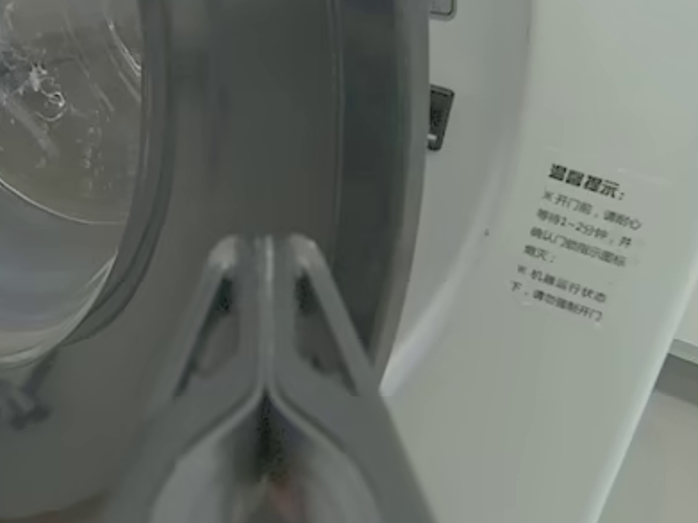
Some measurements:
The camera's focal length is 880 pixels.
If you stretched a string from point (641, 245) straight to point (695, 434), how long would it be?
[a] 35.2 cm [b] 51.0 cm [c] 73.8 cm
c
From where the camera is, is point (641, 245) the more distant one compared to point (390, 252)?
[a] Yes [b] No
a
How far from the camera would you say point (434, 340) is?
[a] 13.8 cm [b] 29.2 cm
b
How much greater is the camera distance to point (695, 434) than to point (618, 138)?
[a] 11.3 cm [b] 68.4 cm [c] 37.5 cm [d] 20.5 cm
b
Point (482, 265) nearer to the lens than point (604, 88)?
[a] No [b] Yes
a
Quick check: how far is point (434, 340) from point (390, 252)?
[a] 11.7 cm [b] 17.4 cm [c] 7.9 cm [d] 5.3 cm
a
